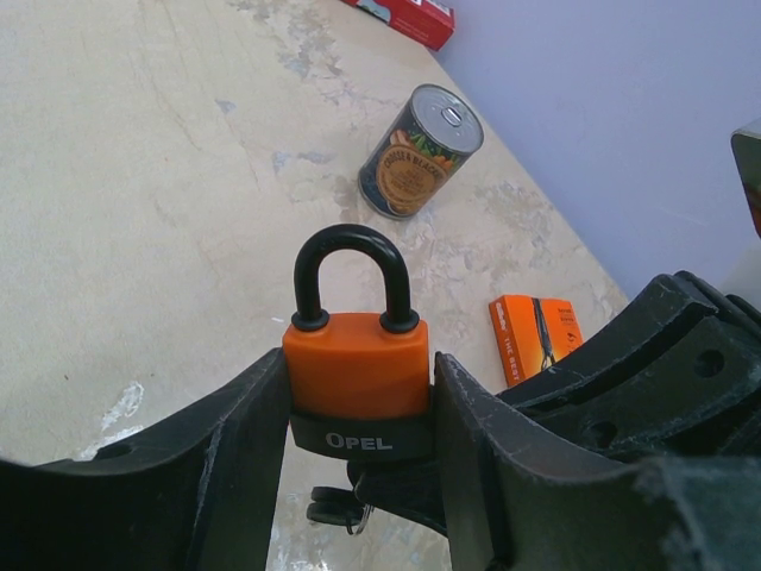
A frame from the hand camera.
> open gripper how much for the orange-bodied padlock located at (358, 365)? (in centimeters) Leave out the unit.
4.1
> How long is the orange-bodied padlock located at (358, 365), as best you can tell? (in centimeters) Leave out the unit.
6.8
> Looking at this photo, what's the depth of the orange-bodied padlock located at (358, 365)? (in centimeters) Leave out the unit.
13.0
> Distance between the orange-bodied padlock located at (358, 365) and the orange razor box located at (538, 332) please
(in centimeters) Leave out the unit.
37.2
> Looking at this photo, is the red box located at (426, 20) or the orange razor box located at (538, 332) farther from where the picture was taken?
red box
